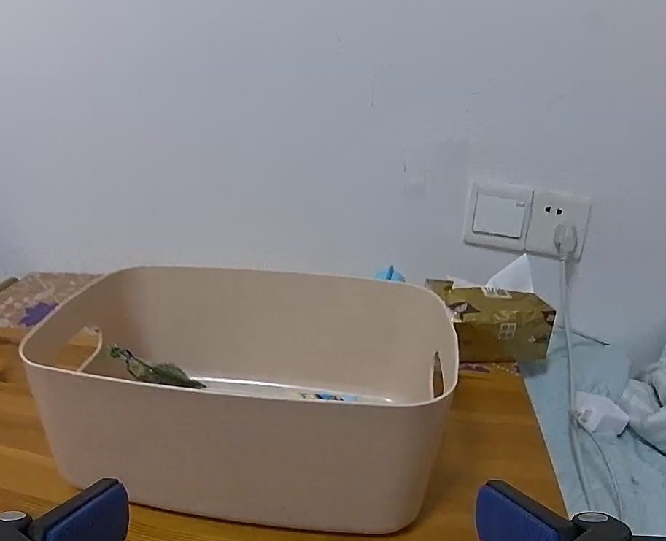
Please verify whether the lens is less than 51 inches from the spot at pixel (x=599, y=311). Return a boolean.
True
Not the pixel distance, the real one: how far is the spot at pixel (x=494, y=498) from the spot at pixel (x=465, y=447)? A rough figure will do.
Around 14 inches.
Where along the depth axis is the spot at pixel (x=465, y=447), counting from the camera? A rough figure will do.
Around 18 inches.
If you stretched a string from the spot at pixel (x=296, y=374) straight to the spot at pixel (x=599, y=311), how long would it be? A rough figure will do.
Around 20 inches.
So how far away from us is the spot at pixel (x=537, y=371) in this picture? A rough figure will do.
Around 25 inches.
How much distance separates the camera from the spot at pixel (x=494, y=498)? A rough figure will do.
Around 5 inches.
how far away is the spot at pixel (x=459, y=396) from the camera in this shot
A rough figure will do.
Around 21 inches.
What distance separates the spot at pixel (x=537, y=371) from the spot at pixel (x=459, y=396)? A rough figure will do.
Around 7 inches.
